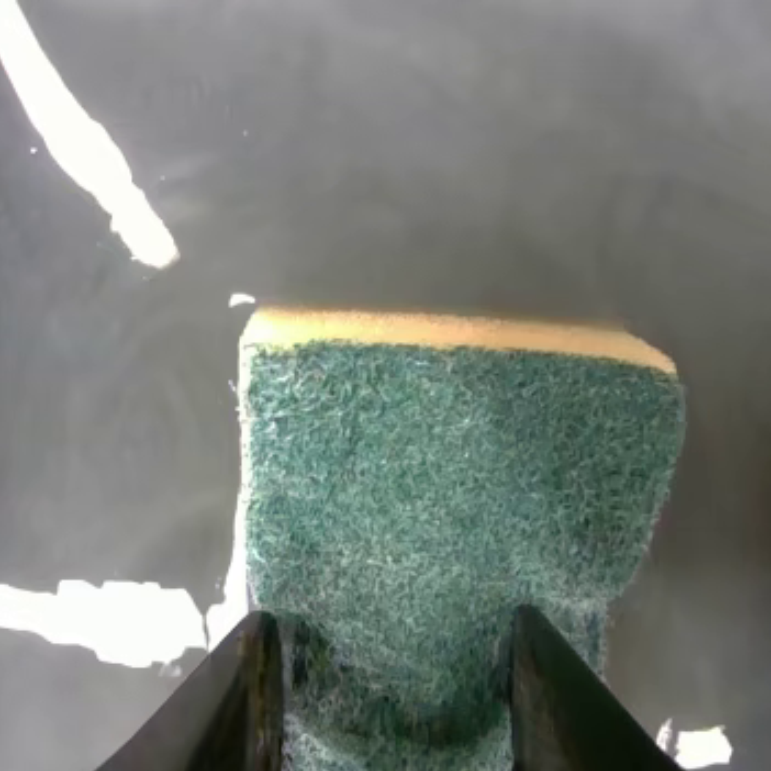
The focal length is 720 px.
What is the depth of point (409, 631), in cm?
9.1
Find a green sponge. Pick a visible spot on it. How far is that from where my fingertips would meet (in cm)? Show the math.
Where the fingertips would meet: at (390, 649), depth ≈ 9.5 cm
Green sponge: at (462, 440), depth ≈ 8.5 cm
Forward = object depth - fingertip depth = 8.5 - 9.5 = -1.0 cm
Right of the fingertips ≈ 0.9 cm
Down from the fingertips ≈ -2.9 cm
Distance = √(forward² + right² + down²) = √((-1.0)² + 0.9² + (-2.9)²) = 3.2 cm
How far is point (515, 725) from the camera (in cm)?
8.8
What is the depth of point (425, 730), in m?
0.095
